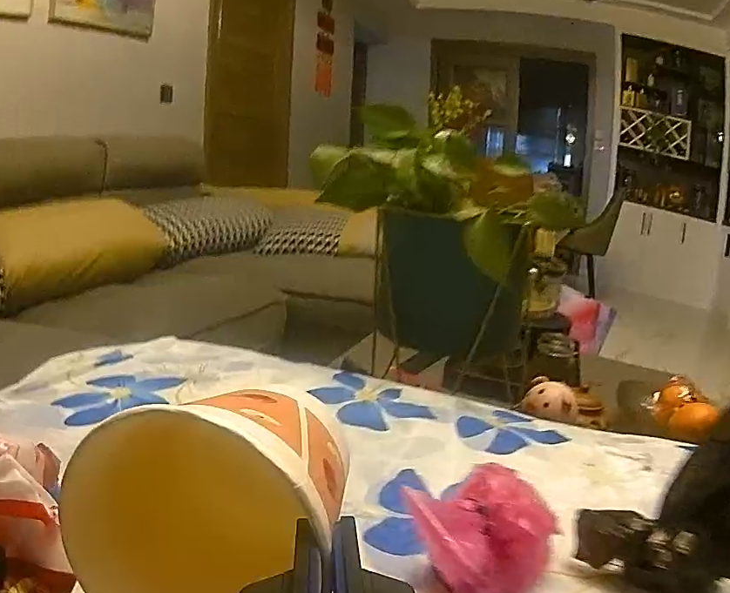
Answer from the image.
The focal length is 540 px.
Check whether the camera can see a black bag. Yes
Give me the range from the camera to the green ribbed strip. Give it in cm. Green ribbed strip not found
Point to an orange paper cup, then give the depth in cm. 196,508, 13 cm
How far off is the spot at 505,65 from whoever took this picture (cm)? 465
